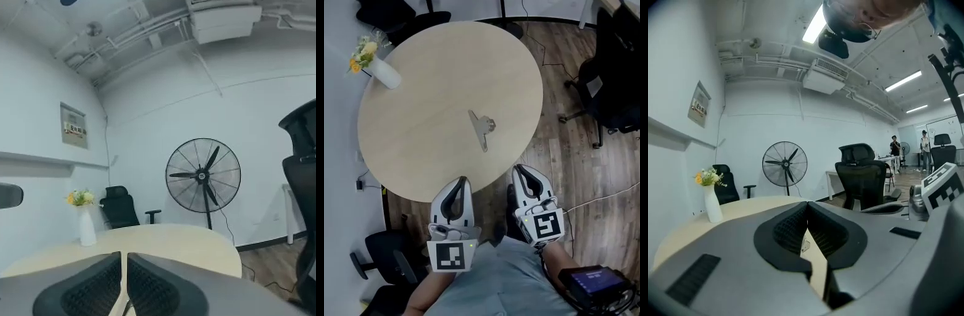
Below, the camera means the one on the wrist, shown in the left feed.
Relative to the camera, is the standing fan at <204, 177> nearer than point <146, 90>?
yes

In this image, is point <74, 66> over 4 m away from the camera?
no

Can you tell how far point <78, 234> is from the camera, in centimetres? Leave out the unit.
128.1

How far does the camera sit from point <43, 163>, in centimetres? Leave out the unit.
114.1

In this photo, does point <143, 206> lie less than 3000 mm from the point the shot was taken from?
yes

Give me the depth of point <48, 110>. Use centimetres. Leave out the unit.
121.1

